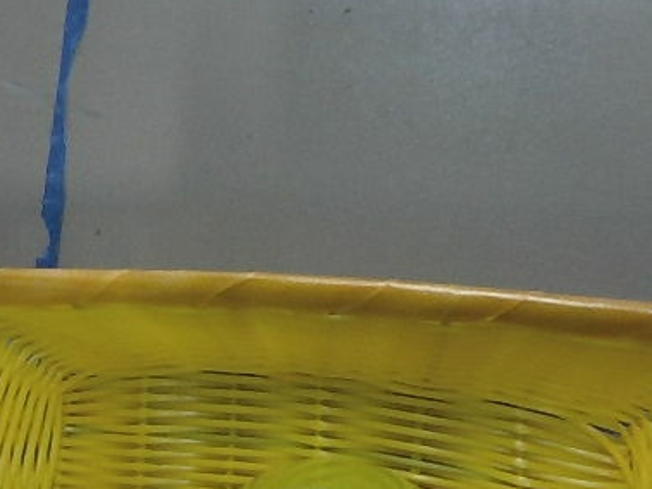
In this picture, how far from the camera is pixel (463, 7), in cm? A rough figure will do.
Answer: 32
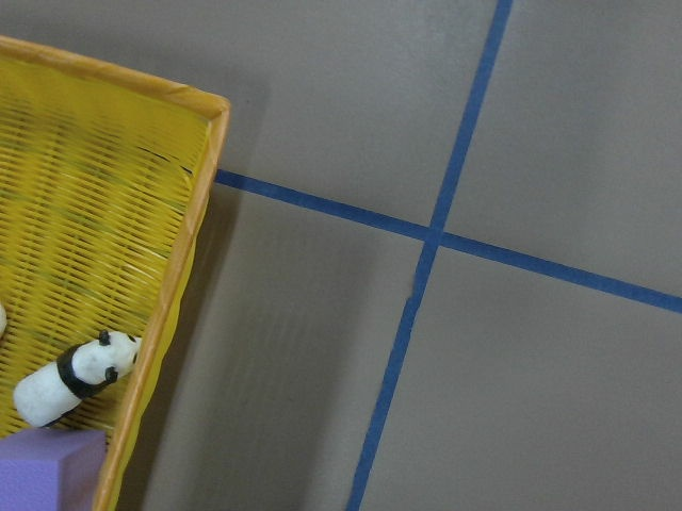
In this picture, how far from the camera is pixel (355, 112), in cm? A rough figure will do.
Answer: 35
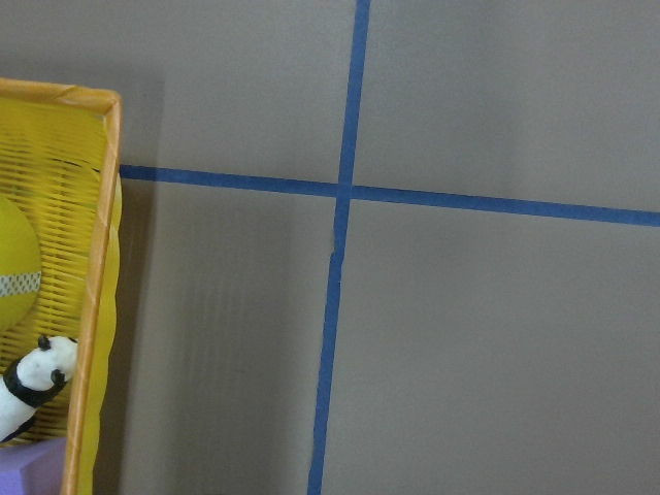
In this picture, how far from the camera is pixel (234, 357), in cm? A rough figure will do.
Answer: 35
